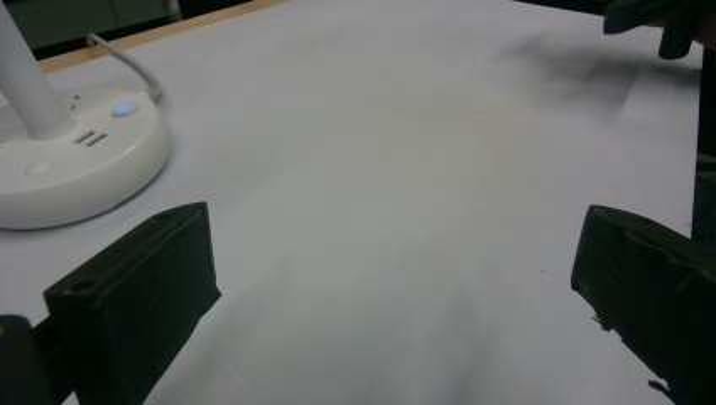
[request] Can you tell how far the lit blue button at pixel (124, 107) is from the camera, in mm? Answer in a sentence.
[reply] The estimated depth of the lit blue button at pixel (124, 107) from the camera is 236 millimetres.
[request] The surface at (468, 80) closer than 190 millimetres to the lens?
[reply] no
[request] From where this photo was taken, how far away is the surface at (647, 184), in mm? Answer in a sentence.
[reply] The distance from the camera to the surface at (647, 184) comes out to 240 millimetres.
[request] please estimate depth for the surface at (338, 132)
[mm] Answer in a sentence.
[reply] From where the picture was taken, the surface at (338, 132) is about 278 millimetres away.
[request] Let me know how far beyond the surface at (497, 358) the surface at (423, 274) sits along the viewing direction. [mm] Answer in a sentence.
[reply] Depth-wise, the surface at (423, 274) exceeds the surface at (497, 358) by 31 millimetres.
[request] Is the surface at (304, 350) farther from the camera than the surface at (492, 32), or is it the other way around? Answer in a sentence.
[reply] Of the surface at (304, 350) and the surface at (492, 32), the one with the larger depth is the surface at (492, 32).
